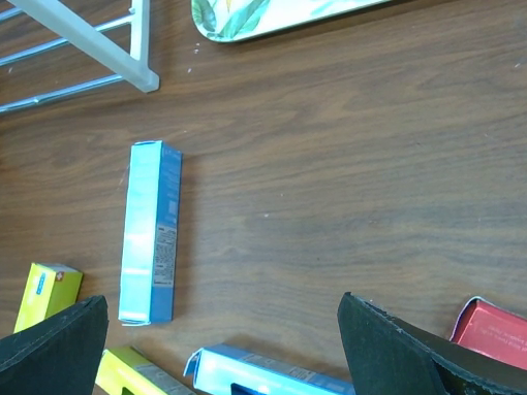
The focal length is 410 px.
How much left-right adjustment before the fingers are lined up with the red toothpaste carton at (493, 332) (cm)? 15.5 cm right.
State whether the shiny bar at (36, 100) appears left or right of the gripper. Left.
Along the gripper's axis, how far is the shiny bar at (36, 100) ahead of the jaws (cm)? 34.4 cm.
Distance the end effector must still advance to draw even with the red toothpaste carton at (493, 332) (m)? 0.031 m.
